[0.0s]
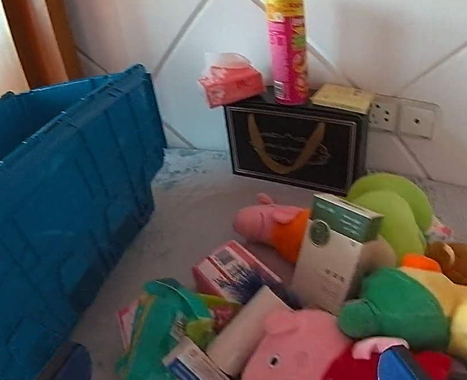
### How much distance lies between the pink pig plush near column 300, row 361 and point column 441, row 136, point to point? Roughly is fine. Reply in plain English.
Best guess: 605 mm.

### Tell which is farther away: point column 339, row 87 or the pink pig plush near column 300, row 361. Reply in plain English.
It's point column 339, row 87.

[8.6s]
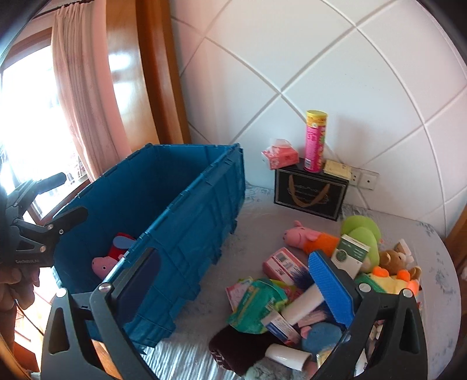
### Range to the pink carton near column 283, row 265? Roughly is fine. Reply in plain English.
It's 458 mm away.

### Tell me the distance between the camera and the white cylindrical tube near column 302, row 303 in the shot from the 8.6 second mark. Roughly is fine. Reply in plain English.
307 mm or so.

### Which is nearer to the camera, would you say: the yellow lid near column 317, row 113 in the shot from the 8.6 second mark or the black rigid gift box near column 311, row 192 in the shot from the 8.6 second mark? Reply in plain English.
The yellow lid is the nearer one.

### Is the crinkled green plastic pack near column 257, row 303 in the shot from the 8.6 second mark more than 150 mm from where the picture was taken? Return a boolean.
true

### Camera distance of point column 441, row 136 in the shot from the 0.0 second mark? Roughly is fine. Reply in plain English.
Roughly 653 mm from the viewpoint.

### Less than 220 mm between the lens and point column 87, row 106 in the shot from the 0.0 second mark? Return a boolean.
false

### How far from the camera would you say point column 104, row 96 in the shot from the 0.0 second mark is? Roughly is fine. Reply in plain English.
Close to 481 mm.

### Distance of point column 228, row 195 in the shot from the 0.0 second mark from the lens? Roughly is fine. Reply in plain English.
That's 739 mm.

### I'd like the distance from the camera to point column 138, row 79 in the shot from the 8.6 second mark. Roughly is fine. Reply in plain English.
609 mm, roughly.

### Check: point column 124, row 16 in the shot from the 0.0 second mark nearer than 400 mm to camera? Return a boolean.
false

